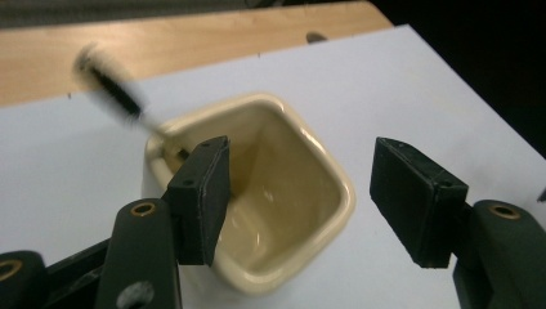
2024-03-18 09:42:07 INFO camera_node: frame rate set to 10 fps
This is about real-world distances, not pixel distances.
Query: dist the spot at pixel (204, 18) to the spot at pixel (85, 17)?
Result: Somewhere around 1.143 meters.
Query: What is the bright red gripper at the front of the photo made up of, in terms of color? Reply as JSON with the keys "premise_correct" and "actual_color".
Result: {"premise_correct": false, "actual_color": "black"}
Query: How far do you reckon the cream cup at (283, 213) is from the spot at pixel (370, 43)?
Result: Around 0.381 meters, point to point.
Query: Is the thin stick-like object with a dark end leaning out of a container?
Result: Yes, it is leaning out of the container.
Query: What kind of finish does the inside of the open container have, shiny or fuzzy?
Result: Shiny and smooth
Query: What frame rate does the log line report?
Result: 10 fps
